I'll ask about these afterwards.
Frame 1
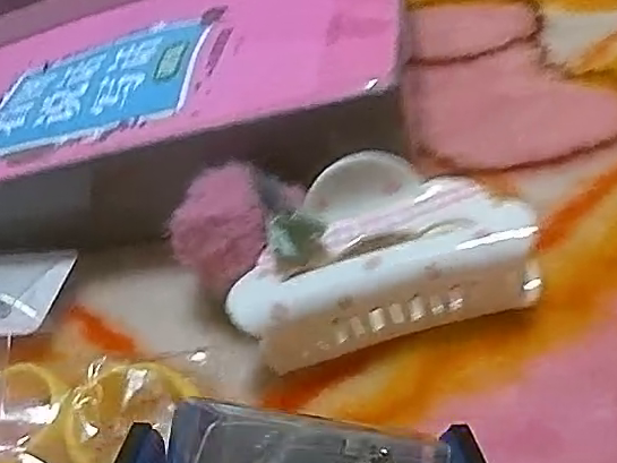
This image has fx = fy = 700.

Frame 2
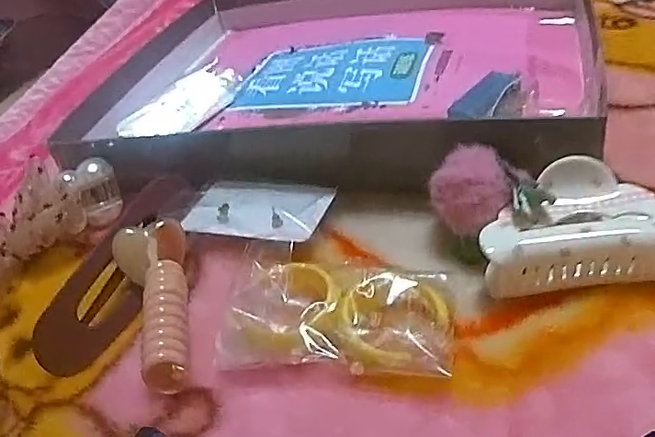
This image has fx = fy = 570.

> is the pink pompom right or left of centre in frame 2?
Right.
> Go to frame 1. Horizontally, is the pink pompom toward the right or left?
Left.
